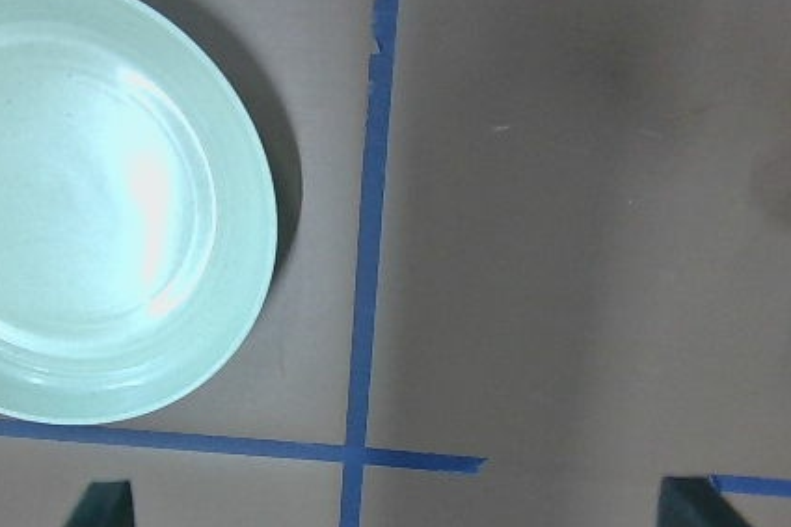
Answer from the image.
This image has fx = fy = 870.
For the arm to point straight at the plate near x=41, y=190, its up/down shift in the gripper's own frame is 3.4 centimetres up.
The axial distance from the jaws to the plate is 22.8 centimetres.
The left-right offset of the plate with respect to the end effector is 14.2 centimetres to the left.
